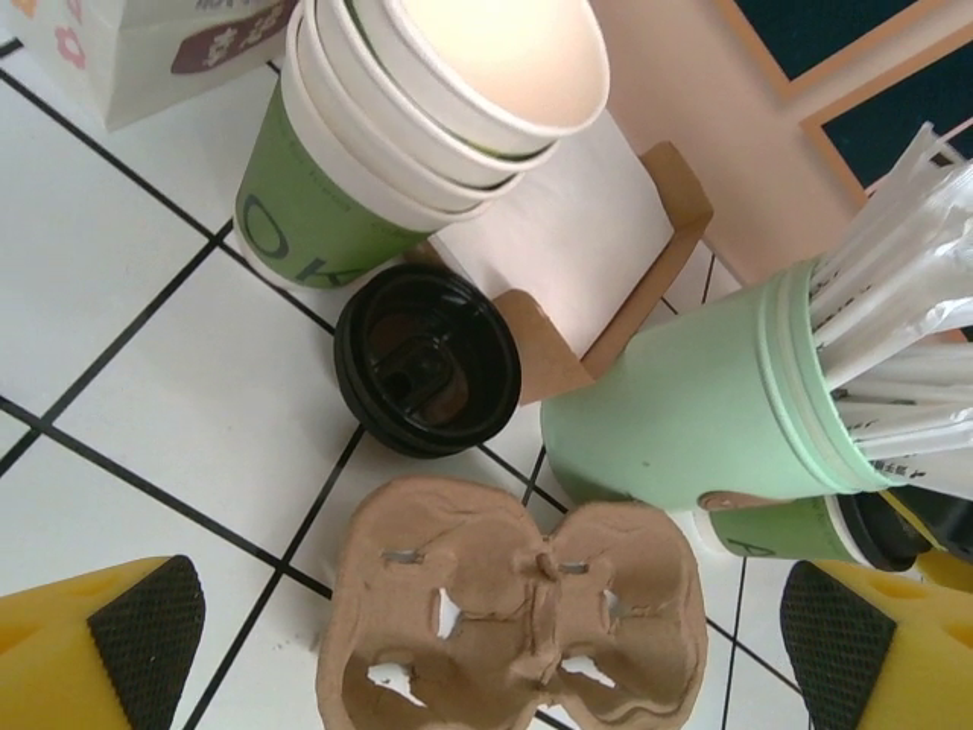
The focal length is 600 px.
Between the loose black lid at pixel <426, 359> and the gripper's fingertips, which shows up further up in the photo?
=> The loose black lid at pixel <426, 359> is further up in the photo.
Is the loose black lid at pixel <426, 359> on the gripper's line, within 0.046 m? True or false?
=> False.
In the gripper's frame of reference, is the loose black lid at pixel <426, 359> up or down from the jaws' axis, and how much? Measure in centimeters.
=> The up/down offset of the loose black lid at pixel <426, 359> from the tool axis, in the end effector's frame, is 5.1 cm down.
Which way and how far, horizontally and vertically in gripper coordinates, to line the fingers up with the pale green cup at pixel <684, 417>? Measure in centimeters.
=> In the gripper frame, pointing the fingers straight at the pale green cup at pixel <684, 417> calls for a shift of 9.1 cm to the right and 7.2 cm down.
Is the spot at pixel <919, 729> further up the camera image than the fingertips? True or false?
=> False.
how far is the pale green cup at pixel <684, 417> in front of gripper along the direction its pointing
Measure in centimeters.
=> To be level with the pale green cup at pixel <684, 417>, the gripper must still advance 17.1 cm.
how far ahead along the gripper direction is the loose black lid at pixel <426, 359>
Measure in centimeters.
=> The loose black lid at pixel <426, 359> lies ahead of the gripper tips, along the gripper axis, by 18.8 cm.
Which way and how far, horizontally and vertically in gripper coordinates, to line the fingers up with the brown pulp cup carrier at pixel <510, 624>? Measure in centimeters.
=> The alignment correction needed for the brown pulp cup carrier at pixel <510, 624> in the gripper's own frame is 1.0 cm to the right and 14.8 cm down.
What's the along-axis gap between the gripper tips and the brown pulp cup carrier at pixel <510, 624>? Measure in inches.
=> The gripper's remaining advance to be level with the brown pulp cup carrier at pixel <510, 624> is 4.7 in.
